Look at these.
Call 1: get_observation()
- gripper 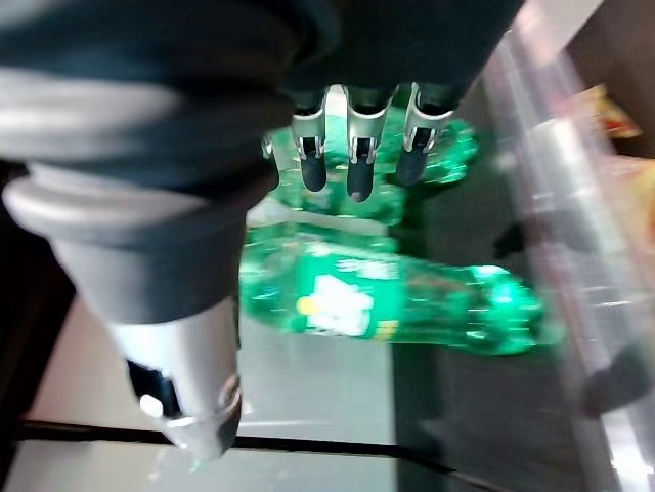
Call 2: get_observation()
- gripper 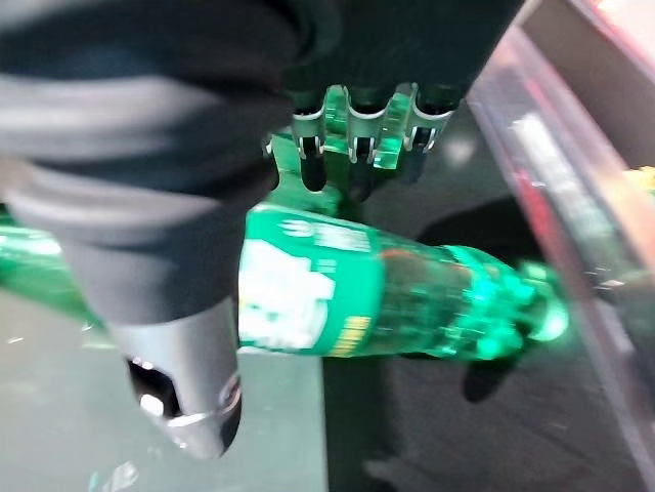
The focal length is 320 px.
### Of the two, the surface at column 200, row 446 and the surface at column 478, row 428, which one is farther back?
the surface at column 478, row 428

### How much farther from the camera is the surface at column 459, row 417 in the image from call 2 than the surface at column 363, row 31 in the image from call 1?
12.7 cm

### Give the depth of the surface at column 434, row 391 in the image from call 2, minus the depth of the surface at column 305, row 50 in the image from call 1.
15.0 cm

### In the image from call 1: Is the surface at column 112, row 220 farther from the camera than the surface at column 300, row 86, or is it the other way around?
the surface at column 300, row 86

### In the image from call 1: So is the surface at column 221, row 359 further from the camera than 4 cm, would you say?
yes

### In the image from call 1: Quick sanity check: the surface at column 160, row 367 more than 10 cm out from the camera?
no

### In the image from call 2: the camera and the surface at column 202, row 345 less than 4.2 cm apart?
no

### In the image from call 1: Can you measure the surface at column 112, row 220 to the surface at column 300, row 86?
5.9 cm

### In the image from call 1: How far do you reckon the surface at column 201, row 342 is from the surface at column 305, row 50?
6.2 cm

